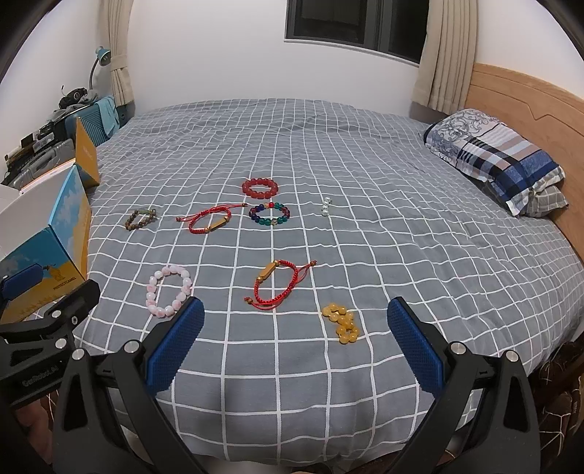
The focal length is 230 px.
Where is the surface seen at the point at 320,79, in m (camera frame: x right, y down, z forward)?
(0.118, -0.862, 0.998)

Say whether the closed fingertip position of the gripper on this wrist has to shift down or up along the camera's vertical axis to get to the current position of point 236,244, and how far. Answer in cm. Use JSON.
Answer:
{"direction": "up", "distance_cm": 2.8}

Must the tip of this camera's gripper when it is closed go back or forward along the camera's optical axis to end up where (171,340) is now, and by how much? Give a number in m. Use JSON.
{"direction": "back", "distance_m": 0.057}

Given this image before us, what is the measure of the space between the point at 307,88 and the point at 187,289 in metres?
1.195

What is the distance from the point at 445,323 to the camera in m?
0.219

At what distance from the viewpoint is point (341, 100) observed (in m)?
1.078

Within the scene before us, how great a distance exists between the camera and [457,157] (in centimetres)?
67.8

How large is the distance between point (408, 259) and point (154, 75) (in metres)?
1.526

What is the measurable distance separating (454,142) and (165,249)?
1.004m

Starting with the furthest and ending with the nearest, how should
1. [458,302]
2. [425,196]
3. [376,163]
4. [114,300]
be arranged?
[376,163], [425,196], [458,302], [114,300]

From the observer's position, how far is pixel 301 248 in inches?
12.55

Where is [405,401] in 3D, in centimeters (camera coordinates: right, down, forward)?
(10.5, 16.2, 15.9)

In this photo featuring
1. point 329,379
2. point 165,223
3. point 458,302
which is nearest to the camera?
point 329,379

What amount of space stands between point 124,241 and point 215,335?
0.243 meters

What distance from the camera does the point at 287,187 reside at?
0.447m

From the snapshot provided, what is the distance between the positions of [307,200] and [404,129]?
0.867 m

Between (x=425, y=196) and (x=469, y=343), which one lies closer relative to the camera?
(x=469, y=343)

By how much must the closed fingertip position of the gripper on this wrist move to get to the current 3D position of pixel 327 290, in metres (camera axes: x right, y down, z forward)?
(0.034, 0.027, 0.138)

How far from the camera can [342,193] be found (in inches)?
17.61

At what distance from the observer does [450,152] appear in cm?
71.6

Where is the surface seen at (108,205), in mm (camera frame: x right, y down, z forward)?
(-422, -73, 364)

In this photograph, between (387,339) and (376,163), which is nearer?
(387,339)

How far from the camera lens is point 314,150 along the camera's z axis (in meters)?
0.676

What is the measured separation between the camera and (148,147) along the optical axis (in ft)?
2.216

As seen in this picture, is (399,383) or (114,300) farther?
(114,300)

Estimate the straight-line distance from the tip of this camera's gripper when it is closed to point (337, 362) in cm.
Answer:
11.1

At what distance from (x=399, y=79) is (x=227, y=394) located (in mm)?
1480
